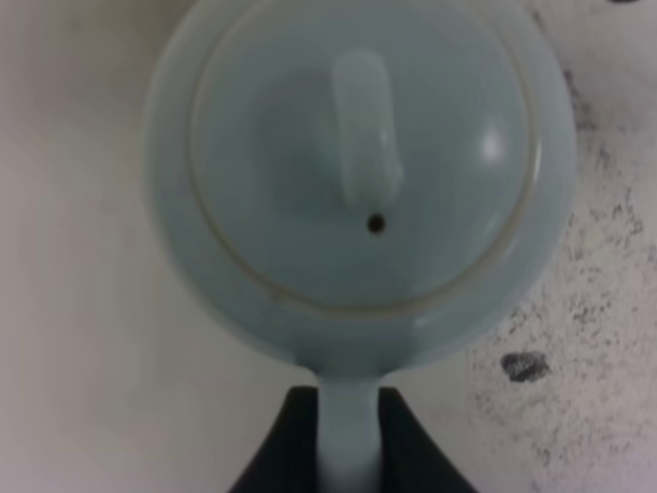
* **pixel (481, 94) camera distance:** 0.156 m
* **measured depth of pixel (623, 310):** 0.168 m
* **Euclidean distance pixel (465, 391) to pixel (595, 107):** 0.081 m
* **deeper of pixel (316, 435) and pixel (595, 107):** pixel (595, 107)
* **pixel (623, 310) → pixel (127, 145) length:** 0.135 m
